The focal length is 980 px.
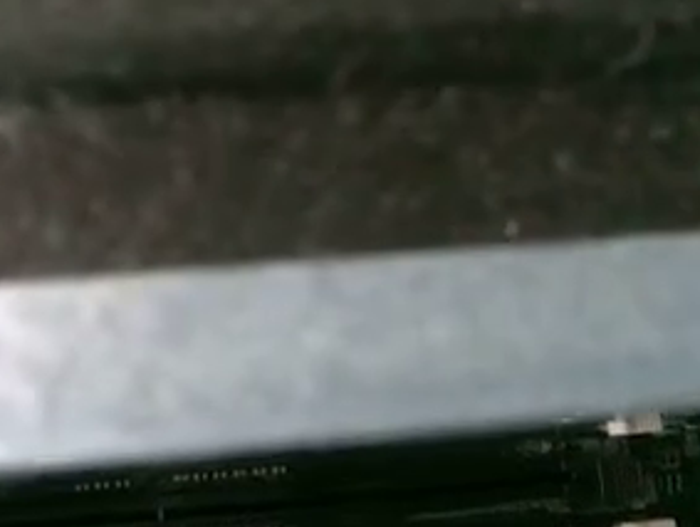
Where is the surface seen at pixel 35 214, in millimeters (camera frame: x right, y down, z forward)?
(-9, -1, 26)

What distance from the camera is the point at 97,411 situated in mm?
26

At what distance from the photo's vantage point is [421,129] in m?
0.029

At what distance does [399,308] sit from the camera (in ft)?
0.092

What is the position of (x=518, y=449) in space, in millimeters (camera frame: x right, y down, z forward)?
(30, 33, 178)

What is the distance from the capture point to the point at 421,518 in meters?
0.174

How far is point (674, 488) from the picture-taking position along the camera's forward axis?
0.185 m

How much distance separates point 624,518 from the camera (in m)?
0.170

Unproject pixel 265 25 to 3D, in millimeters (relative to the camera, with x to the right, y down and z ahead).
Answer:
(-2, -7, 27)

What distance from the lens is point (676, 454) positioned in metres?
0.186

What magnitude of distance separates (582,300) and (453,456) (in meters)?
0.151

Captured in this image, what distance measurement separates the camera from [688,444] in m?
0.187

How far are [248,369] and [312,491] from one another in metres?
0.149

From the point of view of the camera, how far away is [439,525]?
17.4 cm
